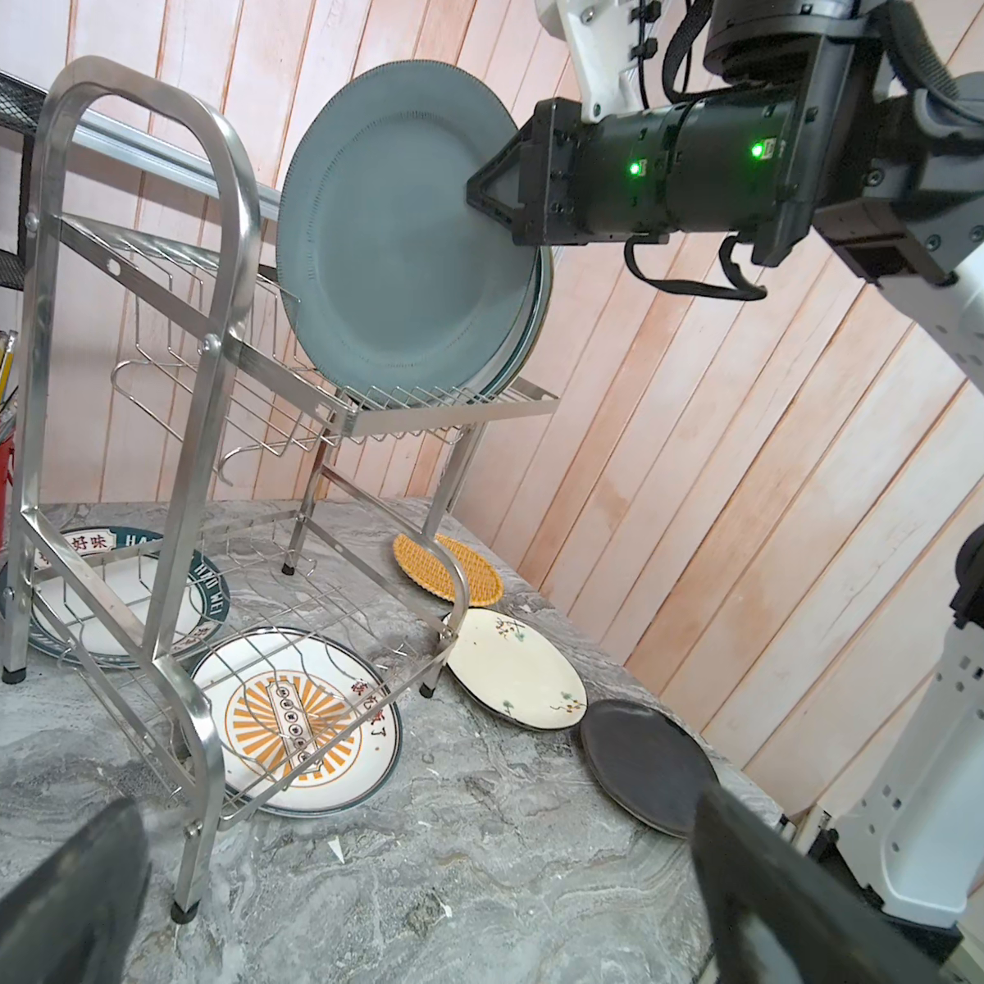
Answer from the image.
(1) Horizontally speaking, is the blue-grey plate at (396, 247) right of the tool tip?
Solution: No.
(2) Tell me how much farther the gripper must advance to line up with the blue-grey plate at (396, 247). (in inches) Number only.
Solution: 15.9
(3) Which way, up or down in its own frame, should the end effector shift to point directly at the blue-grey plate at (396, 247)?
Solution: up
